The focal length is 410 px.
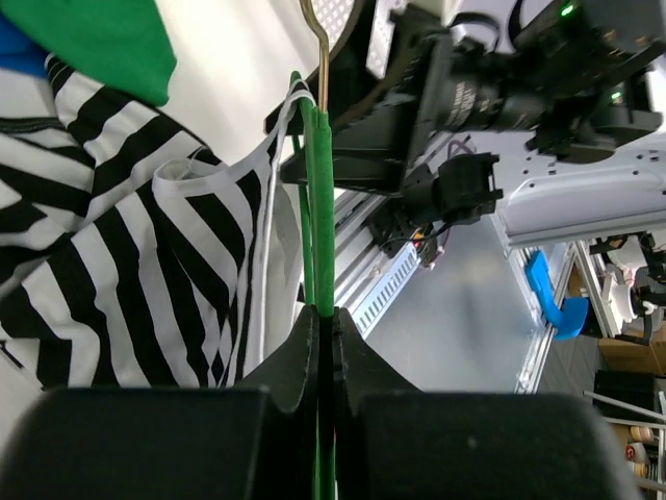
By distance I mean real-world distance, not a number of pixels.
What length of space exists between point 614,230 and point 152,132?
2.663ft

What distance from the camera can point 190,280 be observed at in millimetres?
346

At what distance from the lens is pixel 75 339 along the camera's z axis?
295 mm

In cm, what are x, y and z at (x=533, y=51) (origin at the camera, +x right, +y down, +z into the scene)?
(12.5, -12.7, 25.2)

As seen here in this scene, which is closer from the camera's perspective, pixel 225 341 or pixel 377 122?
pixel 377 122

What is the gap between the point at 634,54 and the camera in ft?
0.73

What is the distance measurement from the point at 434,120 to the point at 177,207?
0.668 feet

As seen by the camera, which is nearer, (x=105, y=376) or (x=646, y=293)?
(x=105, y=376)

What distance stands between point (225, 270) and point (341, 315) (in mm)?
239

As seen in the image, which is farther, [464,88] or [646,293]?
[646,293]

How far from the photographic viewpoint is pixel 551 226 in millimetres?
855

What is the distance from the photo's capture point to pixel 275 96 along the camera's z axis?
0.48 metres

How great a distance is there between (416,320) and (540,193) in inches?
9.80

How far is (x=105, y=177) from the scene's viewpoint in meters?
0.31

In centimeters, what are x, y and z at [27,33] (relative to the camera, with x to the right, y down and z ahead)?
(-21.1, -15.1, 27.6)

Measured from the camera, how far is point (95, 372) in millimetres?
303

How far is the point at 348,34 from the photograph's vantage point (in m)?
0.28
